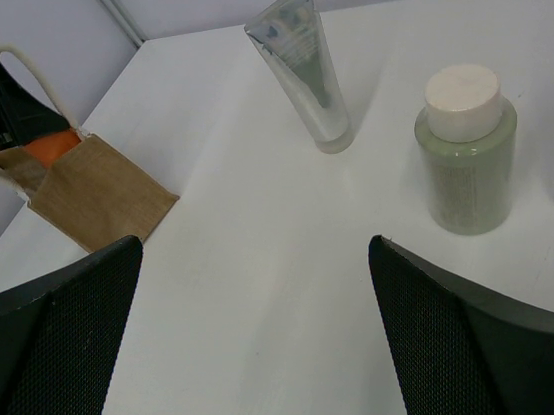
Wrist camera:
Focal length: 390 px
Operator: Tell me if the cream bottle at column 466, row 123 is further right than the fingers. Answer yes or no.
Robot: yes
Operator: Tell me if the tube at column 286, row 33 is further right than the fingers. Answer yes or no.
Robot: yes
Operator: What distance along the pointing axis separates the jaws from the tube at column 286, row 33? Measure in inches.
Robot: It's 10.6 in.
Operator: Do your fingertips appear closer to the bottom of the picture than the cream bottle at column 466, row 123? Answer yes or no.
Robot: Yes.
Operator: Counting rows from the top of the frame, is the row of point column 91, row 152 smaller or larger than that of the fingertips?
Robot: The row number is smaller for point column 91, row 152.
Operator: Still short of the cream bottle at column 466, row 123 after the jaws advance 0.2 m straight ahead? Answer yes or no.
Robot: no
